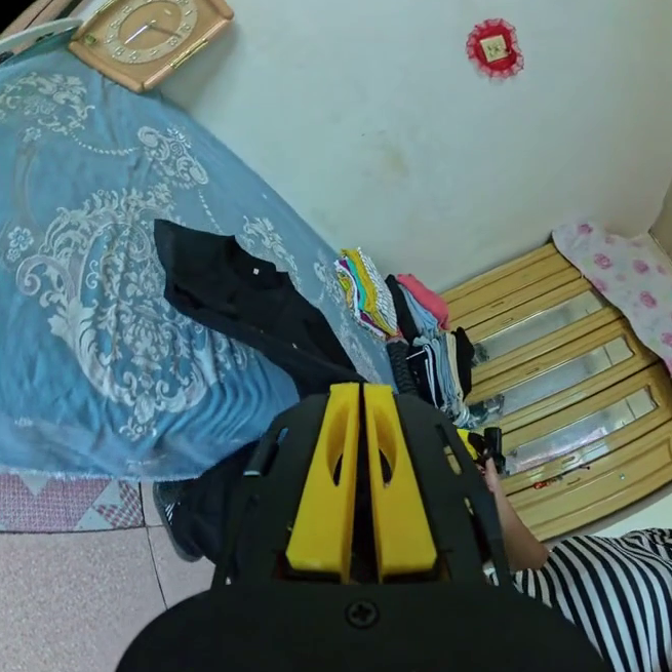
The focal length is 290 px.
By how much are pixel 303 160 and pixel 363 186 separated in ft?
0.928

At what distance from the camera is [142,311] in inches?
13.97

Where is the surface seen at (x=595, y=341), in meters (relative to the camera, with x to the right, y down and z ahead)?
(1.511, -0.052, 1.269)

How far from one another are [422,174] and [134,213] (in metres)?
1.129

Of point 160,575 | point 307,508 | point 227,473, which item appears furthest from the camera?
point 160,575

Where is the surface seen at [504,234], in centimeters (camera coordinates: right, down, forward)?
(99.5, -66.4, 154.3)

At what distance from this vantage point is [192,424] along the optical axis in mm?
357

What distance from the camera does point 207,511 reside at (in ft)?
1.184

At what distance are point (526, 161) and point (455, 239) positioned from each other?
0.594 meters

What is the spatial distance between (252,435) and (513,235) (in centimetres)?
185.1

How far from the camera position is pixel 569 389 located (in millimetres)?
1277

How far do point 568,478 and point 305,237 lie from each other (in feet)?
5.920

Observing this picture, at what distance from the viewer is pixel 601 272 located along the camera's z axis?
1.306 m

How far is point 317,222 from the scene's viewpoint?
1265mm

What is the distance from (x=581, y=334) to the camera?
1.331 metres

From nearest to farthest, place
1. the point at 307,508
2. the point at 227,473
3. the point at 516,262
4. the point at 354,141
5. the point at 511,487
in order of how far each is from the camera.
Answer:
1. the point at 307,508
2. the point at 227,473
3. the point at 354,141
4. the point at 511,487
5. the point at 516,262

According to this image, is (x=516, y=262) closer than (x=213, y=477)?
No

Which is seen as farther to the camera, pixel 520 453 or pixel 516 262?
pixel 516 262

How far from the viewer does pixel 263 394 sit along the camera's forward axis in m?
0.459

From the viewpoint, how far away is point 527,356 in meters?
1.480

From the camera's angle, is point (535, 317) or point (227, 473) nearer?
point (227, 473)

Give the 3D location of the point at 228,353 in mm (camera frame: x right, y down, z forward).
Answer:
(-171, 23, 444)

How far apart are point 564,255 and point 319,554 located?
212.7 centimetres
